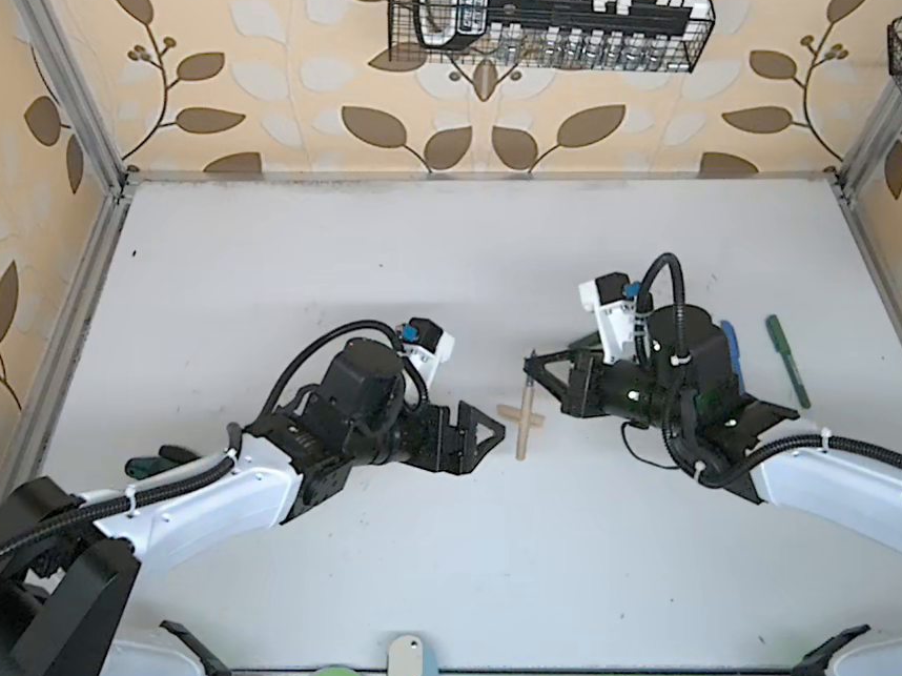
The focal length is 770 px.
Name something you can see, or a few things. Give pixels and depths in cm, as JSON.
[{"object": "green pen", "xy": [773, 324], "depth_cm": 104.6}, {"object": "black socket holder tool", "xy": [455, 2], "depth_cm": 84.8}, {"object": "beige blue handled tool", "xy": [413, 674], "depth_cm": 74.6}]
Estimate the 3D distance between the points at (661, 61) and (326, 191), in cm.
55.2
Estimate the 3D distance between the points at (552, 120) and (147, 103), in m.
0.610
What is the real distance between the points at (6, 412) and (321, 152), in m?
0.571
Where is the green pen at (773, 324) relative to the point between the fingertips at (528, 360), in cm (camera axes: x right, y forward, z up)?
35.5, 19.4, 2.2
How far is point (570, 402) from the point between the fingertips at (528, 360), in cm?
10.5
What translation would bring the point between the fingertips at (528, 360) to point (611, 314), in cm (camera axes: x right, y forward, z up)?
7.7, -6.3, 5.5
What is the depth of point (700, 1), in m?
0.843
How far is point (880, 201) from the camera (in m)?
1.193
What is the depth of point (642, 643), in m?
0.799
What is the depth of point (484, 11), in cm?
85.5
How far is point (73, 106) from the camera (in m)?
1.140
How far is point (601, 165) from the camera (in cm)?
122.9
